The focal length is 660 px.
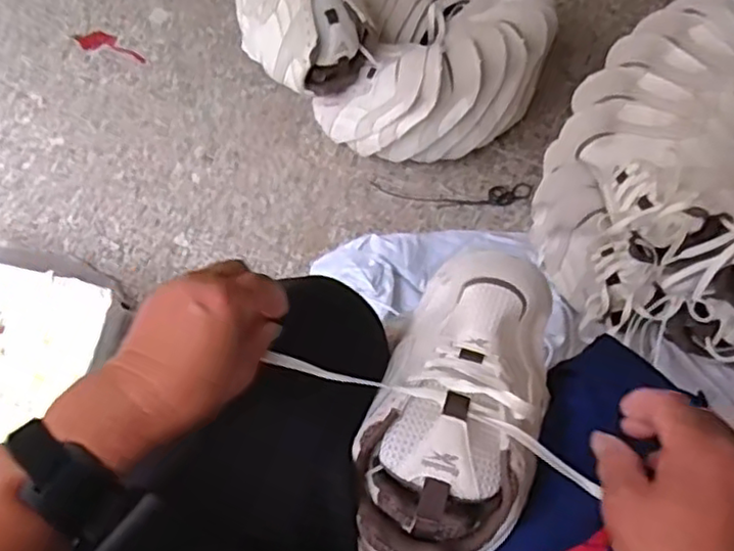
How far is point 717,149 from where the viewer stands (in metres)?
0.78

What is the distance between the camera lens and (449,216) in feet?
3.34

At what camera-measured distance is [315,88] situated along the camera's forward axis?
0.93 m

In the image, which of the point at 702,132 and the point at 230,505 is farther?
the point at 702,132

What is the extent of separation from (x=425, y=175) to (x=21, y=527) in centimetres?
84.6

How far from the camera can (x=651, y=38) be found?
0.85 metres

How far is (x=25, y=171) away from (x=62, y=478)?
79.6 cm

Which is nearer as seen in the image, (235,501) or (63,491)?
(63,491)

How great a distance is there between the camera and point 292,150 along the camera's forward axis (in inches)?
40.68

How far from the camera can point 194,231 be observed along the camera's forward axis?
0.96 meters

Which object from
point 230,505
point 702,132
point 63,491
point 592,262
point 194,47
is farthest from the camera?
point 194,47

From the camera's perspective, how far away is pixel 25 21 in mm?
1069

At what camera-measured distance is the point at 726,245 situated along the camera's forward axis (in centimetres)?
78.3

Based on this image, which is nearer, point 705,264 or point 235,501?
point 235,501

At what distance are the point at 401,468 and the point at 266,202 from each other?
0.65m

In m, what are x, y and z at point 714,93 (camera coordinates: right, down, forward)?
(0.369, -0.192, 0.808)

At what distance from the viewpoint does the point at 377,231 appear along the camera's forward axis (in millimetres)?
991

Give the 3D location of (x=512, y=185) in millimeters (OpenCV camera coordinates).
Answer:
(211, -129, 1052)

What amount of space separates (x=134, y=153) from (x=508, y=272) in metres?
0.71

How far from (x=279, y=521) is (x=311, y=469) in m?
0.04

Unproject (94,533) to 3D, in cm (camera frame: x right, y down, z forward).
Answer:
(-14.3, 13.5, 32.1)

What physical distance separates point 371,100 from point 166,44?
378 millimetres

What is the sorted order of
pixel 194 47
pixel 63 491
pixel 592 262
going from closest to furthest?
1. pixel 63 491
2. pixel 592 262
3. pixel 194 47
